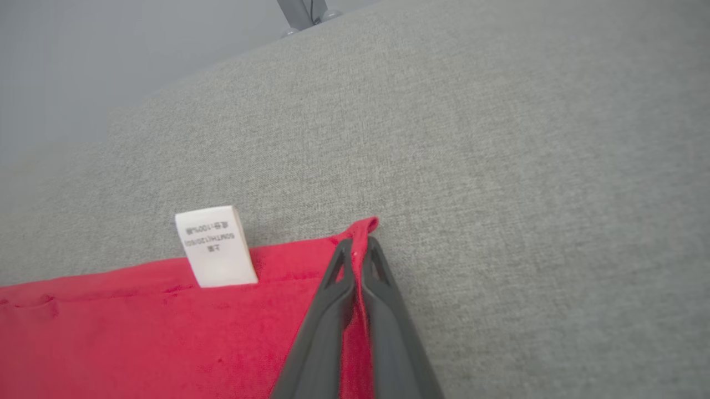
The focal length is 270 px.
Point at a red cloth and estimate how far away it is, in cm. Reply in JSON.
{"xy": [124, 333], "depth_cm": 11.4}
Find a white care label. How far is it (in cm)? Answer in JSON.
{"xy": [211, 231], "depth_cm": 10.0}
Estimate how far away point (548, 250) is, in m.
0.09
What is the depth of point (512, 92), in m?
0.12
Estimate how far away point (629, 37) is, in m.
0.11
